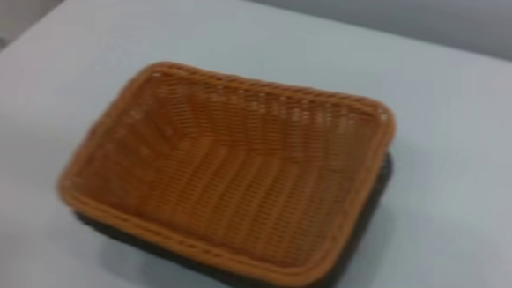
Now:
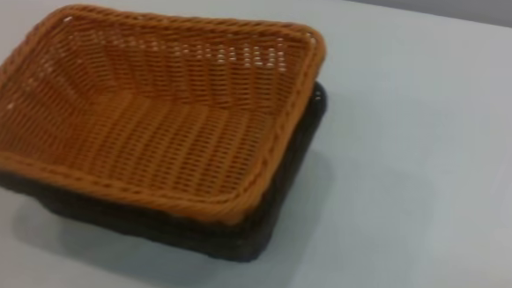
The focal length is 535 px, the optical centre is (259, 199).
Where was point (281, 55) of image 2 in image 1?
[352, 123]
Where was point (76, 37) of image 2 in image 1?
[163, 91]
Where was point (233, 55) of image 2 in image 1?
[307, 119]
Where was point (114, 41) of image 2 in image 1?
[197, 96]
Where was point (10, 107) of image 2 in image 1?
[103, 156]
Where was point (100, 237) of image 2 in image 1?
[175, 274]
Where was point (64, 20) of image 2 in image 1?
[153, 75]
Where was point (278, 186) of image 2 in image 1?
[344, 253]
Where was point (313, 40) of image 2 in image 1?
[384, 116]
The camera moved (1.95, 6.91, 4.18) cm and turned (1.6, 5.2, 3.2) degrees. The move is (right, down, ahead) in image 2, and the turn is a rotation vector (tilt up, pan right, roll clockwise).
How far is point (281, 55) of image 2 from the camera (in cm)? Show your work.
Match in image 1: (352, 123)
Lens distortion: small
Without the rotation = (352, 123) rotated by (-1.6, -5.2, -3.2) degrees = (299, 135)
Parallax in y = 135 − 55 = 80 px
Pixels from centre = 135 − 199 = -64 px
Depth = (focal length × move down − pixels from centre × move ahead) ÷ parallax = (535 × 6.91 − (-64) × 4.18) ÷ 80 = (3696.85 − (-267.52)) ÷ 80 = 3964.37 ÷ 80 = 49.6 cm
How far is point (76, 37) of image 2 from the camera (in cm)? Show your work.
Match in image 1: (163, 91)
Lens distortion: small
Without the rotation = (163, 91) rotated by (-1.6, -5.2, -3.2) degrees = (107, 111)
Parallax in y = 111 − 37 = 74 px
Pixels from centre = 111 − 199 = -88 px
Depth = (focal length × move down − pixels from centre × move ahead) ÷ parallax = (535 × 6.91 − (-88) × 4.18) ÷ 74 = (3696.85 − (-367.84)) ÷ 74 = 4064.69 ÷ 74 = 54.9 cm
